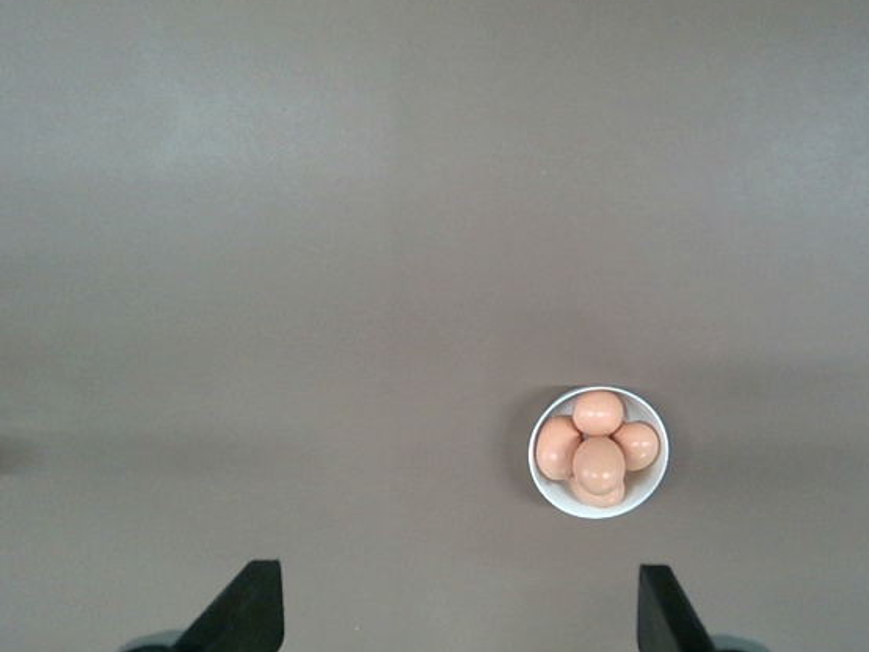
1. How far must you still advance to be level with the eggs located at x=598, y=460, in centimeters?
Around 31.5 cm to go.
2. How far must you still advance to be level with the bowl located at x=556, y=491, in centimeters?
Around 35.5 cm to go.
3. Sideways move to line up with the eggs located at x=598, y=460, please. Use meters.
Close to 0.088 m right.
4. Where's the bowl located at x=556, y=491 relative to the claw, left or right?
Right!
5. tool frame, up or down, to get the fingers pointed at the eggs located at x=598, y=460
To aim directly at the eggs located at x=598, y=460, the end effector must shift, in its own frame, down.
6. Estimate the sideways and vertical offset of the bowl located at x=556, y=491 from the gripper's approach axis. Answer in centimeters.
Move the gripper 5.8 cm right and 9.9 cm down.
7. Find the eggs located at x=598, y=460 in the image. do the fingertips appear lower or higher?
The fingertips are lower in the image.
